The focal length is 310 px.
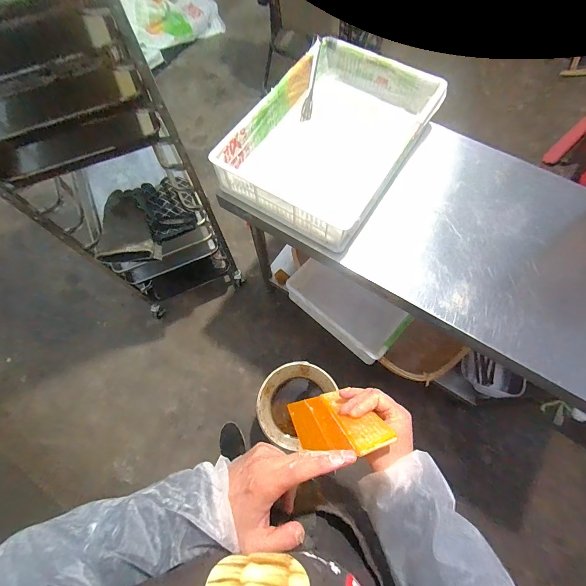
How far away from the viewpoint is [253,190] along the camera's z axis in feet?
2.618

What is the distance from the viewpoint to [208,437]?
4.575 ft

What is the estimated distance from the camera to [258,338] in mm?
1541

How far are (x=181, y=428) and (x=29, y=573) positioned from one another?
1.199 metres

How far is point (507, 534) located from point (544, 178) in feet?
4.627

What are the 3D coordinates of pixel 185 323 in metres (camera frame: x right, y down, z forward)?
(-0.556, 0.158, 1.589)

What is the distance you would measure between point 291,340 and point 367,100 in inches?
40.92

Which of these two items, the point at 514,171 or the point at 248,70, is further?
the point at 248,70

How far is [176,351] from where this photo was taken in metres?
1.541

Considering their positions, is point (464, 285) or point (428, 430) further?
point (428, 430)

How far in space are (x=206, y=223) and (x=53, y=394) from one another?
45.10 inches

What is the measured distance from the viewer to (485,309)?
751 mm

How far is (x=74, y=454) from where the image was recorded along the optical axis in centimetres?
133.8

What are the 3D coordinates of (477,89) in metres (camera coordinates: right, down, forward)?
(1.180, -1.302, 1.961)

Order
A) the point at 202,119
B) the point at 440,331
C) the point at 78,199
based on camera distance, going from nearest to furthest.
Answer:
the point at 78,199, the point at 440,331, the point at 202,119

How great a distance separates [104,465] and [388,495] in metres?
1.428

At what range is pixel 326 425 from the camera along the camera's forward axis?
43.1 centimetres

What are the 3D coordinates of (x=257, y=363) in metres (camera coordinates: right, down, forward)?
(-0.176, 0.346, 1.512)

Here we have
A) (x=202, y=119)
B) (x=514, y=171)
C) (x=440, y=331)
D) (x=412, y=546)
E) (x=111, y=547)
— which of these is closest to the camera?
(x=111, y=547)

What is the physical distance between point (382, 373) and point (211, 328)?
2.914ft

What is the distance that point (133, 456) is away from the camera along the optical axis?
1355 mm

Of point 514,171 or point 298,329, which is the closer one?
point 514,171

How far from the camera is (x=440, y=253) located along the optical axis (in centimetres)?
80.7
